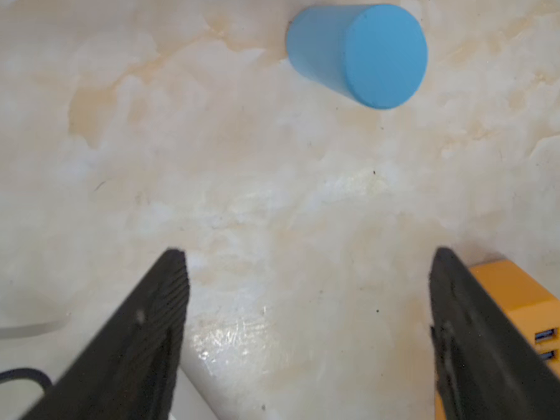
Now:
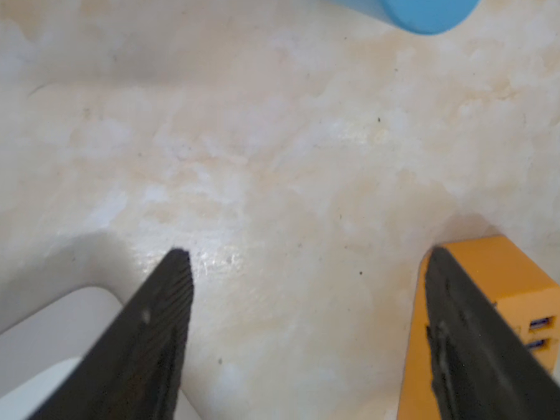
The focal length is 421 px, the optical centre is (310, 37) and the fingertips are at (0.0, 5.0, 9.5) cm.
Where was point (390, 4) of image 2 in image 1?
[356, 92]
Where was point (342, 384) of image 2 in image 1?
[375, 418]
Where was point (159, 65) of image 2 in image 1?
[191, 153]
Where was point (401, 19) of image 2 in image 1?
[366, 101]
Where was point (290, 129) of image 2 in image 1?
[301, 191]
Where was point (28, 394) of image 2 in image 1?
out of view
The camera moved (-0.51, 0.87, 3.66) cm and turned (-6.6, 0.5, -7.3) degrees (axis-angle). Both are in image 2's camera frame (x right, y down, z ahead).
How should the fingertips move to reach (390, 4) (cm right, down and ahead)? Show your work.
Match in image 1: (356, 92)
Lens distortion: small, but non-square pixels can throw off triangulation
Depth by eye: about 8.6 cm
Right of the camera = (x - centre x) * depth / focal length = (390 - 310) * 8.6 / 421 = 1.6 cm
Down from the camera = (y - centre y) * depth / focal length = (4 - 37) * 8.6 / 421 = -0.7 cm
Offset = (right, down, depth) - fingertips = (1.6, -0.7, 8.6) - (0.0, 5.0, 9.5) = (1.6, -5.7, -0.9) cm
Between the fingers? no
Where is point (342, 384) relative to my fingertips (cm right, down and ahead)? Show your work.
Match in image 1: (375, 418)
Lens distortion: small
Without the rotation = (375, 418) rotated by (6.6, -0.5, 7.3) degrees = (324, 342)
Disparity in y = 342 - 384 = -42 px
Pixels from centre = 342 - 37 = 305 px
Depth = (focal length * move down - pixels from centre * move ahead) / disparity = (421 * 0.87 - 305 * 3.66) / (-42) = (366.27 - 1116.3) / (-42) = -750.03 / (-42) = 17.9 cm
Right of the camera: about 1.4 cm
Down from the camera: about 13.9 cm
Offset = (right, down, depth) - fingertips = (1.4, 13.9, 17.9) - (0.0, 5.0, 9.5) = (1.4, 8.9, 8.4) cm
Between the fingers? no
